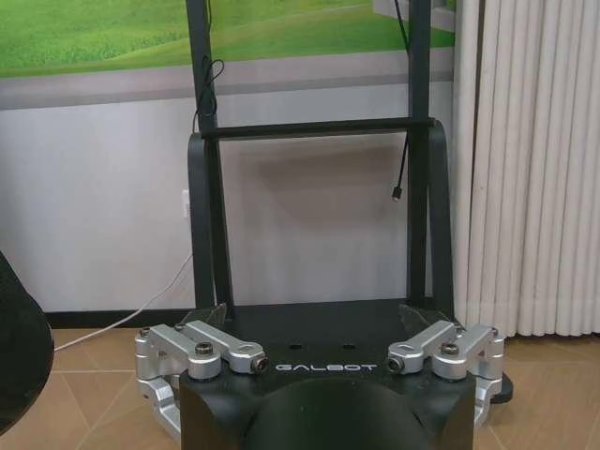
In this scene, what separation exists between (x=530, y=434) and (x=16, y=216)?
1442 mm

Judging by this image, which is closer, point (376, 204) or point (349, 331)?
point (349, 331)

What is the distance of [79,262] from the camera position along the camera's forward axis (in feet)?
3.778

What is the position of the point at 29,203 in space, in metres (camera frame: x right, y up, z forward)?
(-0.814, 0.073, 1.115)

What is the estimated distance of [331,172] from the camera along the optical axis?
105.4cm

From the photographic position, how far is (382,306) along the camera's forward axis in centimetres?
105.7

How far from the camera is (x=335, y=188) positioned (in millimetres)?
1063

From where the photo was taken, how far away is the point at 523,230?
0.919m

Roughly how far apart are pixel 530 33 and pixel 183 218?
0.997m

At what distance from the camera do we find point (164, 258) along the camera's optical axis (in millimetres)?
1132

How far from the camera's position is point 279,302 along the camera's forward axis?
1.143 meters

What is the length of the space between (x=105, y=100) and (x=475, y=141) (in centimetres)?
99.9

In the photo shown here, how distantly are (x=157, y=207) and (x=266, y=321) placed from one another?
0.471 m

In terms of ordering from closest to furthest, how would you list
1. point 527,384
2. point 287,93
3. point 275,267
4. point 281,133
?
point 281,133 → point 527,384 → point 287,93 → point 275,267

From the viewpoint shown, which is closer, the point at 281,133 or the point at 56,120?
the point at 281,133

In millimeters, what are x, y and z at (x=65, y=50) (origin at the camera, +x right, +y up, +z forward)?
(-639, 492, 1010)

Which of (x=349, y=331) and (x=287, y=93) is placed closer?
(x=349, y=331)

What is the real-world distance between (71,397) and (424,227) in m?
0.957

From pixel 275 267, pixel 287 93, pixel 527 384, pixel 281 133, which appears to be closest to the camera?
pixel 281 133

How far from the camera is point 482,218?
908mm

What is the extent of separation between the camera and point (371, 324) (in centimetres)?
95.3

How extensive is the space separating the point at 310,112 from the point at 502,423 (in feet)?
2.790

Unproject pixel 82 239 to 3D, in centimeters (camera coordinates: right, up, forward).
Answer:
(-65.9, -3.7, 113.3)
